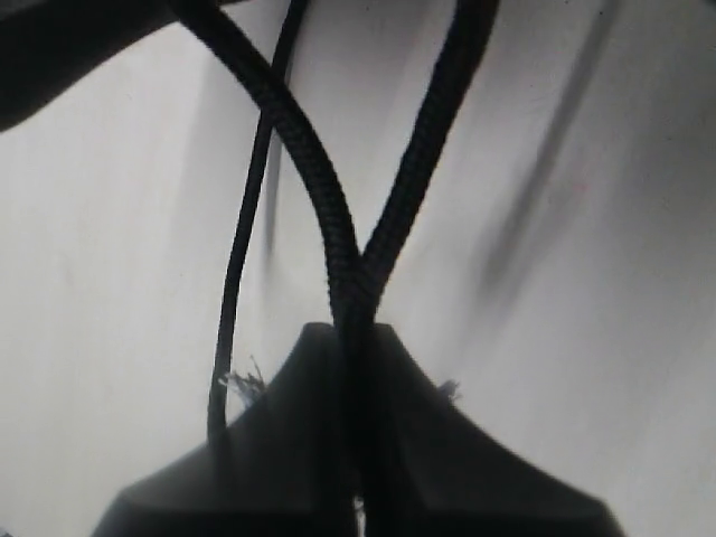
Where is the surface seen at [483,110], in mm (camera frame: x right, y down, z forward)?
(55, -58, 239)

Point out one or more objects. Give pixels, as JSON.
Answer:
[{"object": "cord", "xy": [324, 224]}]

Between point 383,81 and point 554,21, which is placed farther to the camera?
point 383,81

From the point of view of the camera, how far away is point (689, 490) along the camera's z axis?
0.229m

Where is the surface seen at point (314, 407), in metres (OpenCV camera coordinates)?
(-0.006, 0.024, 0.080)

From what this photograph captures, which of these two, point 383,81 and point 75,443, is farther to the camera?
point 75,443

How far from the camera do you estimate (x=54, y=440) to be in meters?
0.423

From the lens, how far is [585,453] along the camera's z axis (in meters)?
0.246

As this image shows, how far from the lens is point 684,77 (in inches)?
8.06

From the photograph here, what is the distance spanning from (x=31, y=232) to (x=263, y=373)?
205mm

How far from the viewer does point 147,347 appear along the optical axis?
1.181 ft

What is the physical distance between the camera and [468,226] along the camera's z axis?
250 millimetres

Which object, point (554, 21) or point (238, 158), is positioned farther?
point (238, 158)

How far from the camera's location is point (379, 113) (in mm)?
259

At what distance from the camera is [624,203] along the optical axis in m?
0.221

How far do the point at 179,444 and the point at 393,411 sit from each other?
12.80 inches

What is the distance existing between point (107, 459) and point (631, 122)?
39.3cm

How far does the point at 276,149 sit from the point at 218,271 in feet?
0.273
